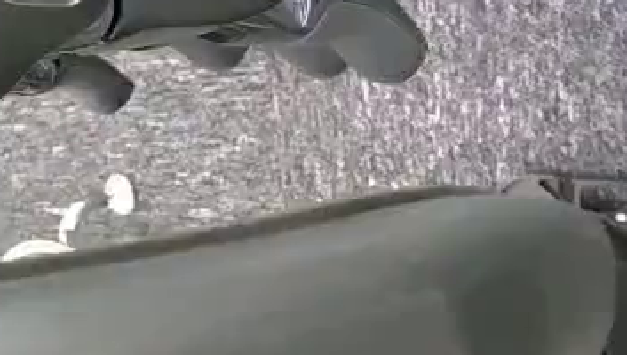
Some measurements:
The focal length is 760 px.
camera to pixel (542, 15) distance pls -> 54.3 centimeters
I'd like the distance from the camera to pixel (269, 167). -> 69.4 centimeters
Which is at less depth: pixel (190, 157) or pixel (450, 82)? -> pixel (450, 82)
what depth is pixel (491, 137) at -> 57.6 centimeters
